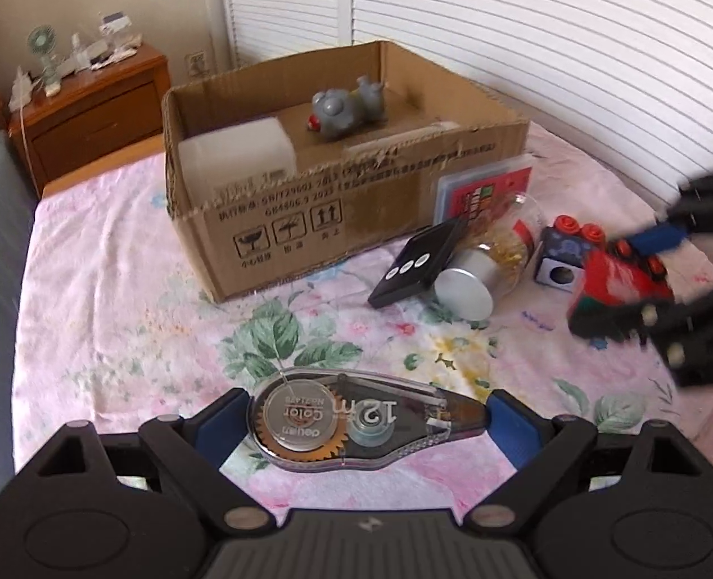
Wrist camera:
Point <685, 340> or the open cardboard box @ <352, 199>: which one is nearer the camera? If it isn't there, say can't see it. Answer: Point <685, 340>.
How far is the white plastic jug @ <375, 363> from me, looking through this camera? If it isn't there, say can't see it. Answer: can't see it
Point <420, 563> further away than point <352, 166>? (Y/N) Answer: N.
